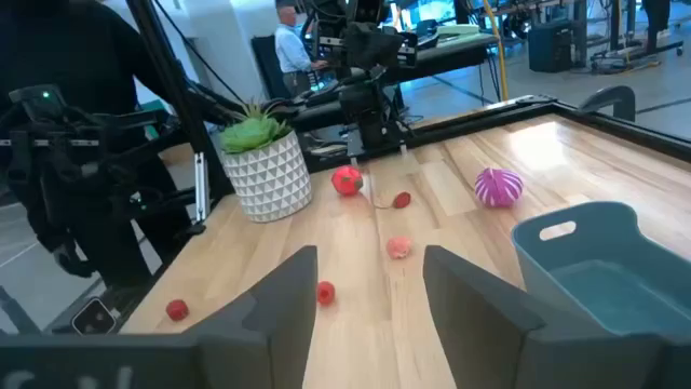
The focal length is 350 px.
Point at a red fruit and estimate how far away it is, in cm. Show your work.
Position in the image: (347, 178)
Edges: (332, 180), (362, 180)
Size in pixels = 362 - 332 = 30 px
True size ~ 5.2 cm
Distance = focal length * true size / size in pixels = 350 * 5.2 / 30 = 60.7 cm
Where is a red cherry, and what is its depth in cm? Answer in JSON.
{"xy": [176, 309], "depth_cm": 41.2}
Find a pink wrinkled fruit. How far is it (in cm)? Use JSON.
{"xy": [400, 243], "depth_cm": 40.7}
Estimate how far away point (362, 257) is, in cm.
43.1
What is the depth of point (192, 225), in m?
0.662
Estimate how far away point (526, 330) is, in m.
0.059
